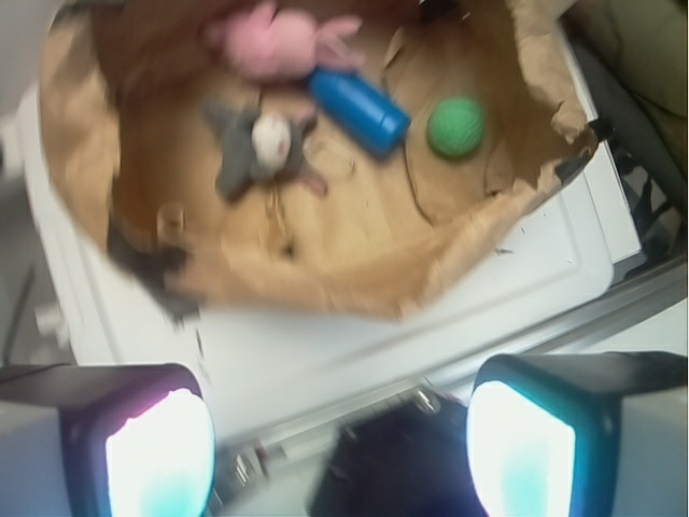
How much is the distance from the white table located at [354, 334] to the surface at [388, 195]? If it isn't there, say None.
Approx. 0.110 meters

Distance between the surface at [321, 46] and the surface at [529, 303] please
Approx. 0.244 meters

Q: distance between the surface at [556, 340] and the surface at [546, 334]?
Approx. 0.009 meters

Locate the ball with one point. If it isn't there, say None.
[455, 127]

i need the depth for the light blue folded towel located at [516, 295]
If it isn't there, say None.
None

